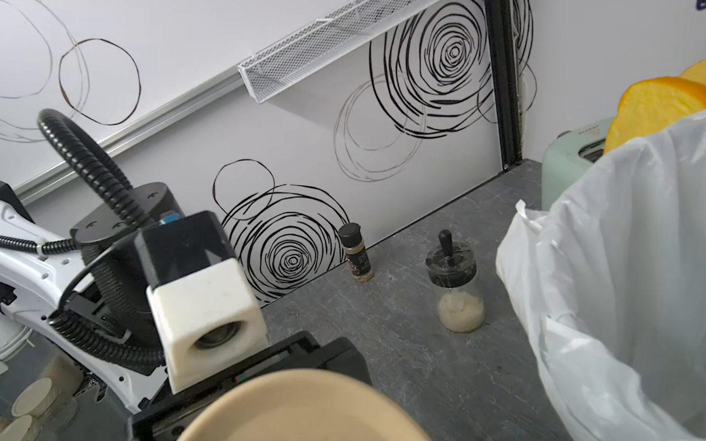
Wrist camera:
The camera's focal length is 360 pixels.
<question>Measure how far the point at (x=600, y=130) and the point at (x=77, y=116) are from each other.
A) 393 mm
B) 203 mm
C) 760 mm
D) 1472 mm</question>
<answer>C) 760 mm</answer>
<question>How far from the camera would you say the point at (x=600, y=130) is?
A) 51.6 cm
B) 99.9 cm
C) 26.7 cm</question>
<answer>A) 51.6 cm</answer>
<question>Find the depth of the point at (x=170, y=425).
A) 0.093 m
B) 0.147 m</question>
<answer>B) 0.147 m</answer>
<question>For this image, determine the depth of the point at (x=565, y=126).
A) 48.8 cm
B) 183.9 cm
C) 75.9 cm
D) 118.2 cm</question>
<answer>C) 75.9 cm</answer>
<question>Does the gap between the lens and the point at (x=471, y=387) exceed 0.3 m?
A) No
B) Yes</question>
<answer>B) Yes</answer>
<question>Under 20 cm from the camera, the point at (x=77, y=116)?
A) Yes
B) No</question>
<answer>B) No</answer>
